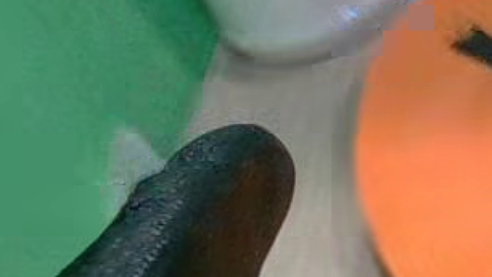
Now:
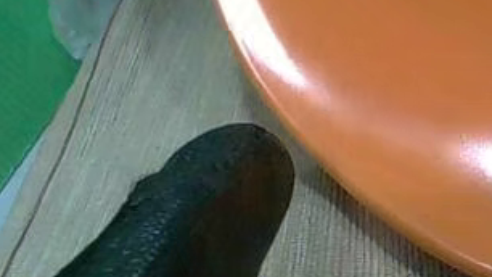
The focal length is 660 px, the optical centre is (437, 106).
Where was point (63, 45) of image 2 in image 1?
hidden
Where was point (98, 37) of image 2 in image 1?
hidden
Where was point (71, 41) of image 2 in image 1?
hidden
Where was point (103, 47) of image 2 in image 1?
hidden
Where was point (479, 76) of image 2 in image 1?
out of view
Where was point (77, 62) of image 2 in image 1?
hidden
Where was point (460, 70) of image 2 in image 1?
out of view
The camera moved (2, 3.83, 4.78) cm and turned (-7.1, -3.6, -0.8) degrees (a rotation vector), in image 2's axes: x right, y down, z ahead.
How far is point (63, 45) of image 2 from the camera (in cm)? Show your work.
Same point in image 1: hidden, so can't triangulate
Depth: about 22.1 cm
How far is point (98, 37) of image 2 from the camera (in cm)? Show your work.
Same point in image 1: hidden, so can't triangulate
Depth: about 23.2 cm
